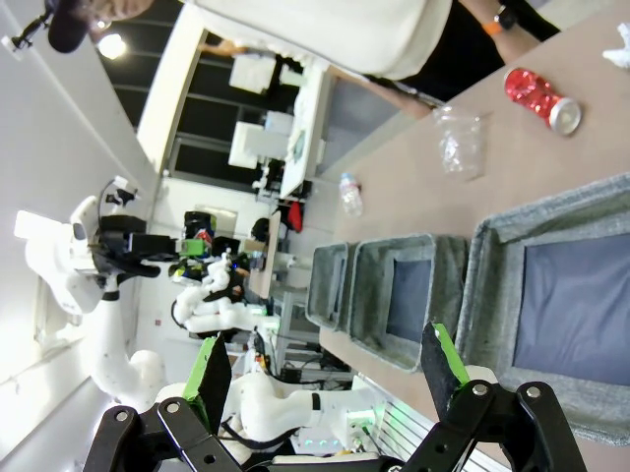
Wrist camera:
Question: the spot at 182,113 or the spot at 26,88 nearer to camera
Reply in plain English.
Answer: It's the spot at 26,88.

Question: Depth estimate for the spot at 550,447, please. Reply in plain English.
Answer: Somewhere near 0.06 metres.

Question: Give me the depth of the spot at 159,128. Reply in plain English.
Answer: That's 5.50 metres.

